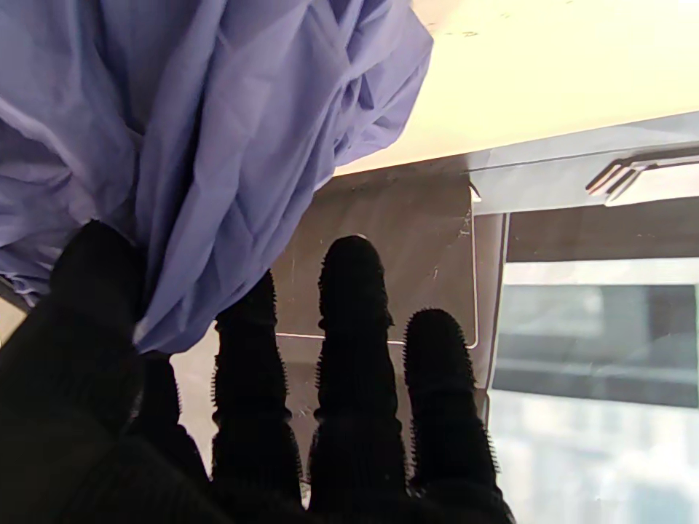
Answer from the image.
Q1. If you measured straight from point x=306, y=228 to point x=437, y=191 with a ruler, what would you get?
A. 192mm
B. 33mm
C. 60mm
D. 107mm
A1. A.

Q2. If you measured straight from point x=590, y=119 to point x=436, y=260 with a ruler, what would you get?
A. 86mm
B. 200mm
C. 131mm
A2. B.

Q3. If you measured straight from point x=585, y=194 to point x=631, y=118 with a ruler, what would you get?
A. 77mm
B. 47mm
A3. A.

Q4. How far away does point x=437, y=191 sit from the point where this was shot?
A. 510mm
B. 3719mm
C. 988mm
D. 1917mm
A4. A.

